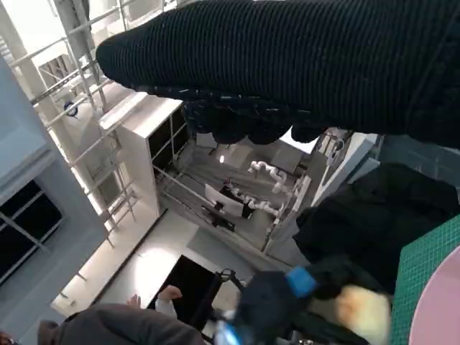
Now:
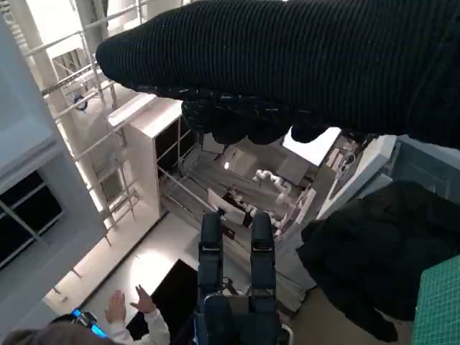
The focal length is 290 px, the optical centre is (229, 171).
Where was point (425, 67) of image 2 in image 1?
on the gripper
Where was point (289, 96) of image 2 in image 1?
on the gripper
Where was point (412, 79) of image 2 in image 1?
on the gripper
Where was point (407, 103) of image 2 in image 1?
on the gripper
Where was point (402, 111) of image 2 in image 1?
on the gripper
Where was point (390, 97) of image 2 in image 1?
on the gripper
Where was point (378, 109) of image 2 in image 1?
on the gripper
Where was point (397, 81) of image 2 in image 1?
on the gripper
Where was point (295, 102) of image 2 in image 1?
on the gripper
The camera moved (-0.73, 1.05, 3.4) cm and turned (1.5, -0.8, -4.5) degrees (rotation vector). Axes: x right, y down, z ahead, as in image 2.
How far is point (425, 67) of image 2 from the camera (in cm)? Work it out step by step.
In image 1: it moves with the camera, so can't triangulate
Estimated depth ~ 6.0 cm
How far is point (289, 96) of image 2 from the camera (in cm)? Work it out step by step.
In image 1: it moves with the camera, so can't triangulate
Estimated depth ~ 7.5 cm
